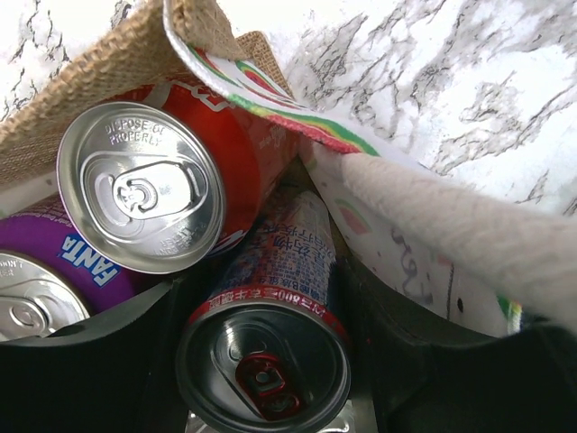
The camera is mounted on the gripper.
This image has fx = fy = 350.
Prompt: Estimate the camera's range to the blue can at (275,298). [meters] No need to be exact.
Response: Close to 0.10 m.

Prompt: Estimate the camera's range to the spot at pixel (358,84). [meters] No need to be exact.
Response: Close to 0.20 m.

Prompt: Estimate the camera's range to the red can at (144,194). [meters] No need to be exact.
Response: Close to 0.10 m.

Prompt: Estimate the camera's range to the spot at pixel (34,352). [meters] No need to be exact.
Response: Close to 0.05 m.

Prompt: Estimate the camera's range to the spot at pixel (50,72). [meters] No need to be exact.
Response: Close to 0.21 m.

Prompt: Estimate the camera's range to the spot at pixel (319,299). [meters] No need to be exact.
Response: Close to 0.10 m.

